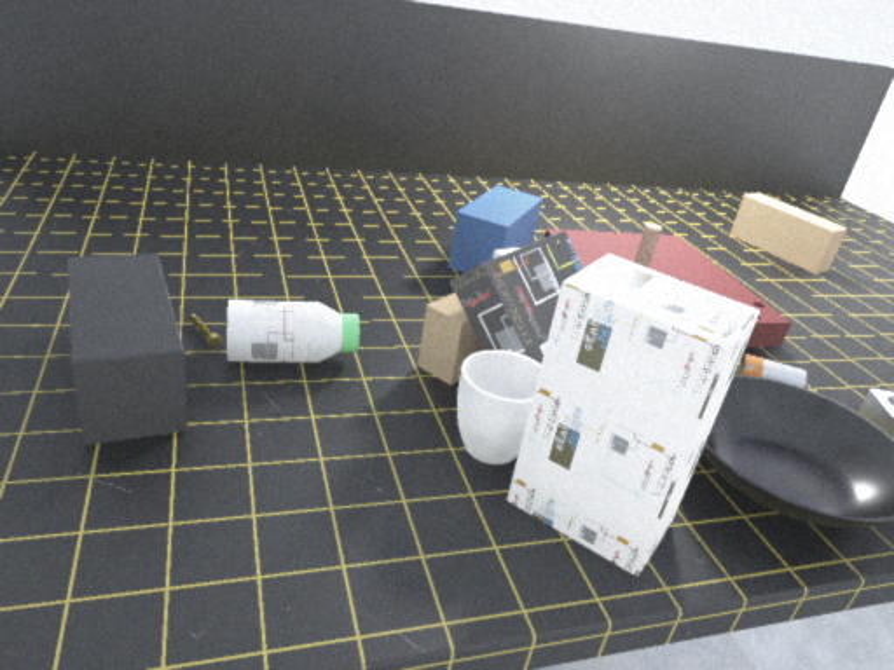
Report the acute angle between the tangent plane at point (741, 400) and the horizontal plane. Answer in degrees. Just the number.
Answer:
48
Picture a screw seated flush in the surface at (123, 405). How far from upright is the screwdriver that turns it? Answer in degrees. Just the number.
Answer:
90
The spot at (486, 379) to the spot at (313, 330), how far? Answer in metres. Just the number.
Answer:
0.134
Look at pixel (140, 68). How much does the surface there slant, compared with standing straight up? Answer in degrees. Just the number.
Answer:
0
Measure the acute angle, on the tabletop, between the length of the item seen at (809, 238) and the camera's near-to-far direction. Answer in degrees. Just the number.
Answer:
39
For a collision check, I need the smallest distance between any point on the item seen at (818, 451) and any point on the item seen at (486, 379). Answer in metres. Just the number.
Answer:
0.104
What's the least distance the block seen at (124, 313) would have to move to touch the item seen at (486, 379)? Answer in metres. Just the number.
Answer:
0.173
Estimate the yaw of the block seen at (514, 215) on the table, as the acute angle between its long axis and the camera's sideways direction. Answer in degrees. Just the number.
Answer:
66
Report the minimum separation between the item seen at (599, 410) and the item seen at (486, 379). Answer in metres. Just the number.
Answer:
0.006
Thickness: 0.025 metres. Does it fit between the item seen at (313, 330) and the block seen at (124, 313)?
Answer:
Yes.
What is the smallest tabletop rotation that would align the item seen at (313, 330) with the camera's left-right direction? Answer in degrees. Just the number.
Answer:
12
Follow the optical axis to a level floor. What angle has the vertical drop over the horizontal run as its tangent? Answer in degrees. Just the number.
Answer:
29
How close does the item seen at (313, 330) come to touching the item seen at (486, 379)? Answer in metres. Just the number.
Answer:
0.101
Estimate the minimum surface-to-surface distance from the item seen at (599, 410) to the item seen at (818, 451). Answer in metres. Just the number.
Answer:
0.036
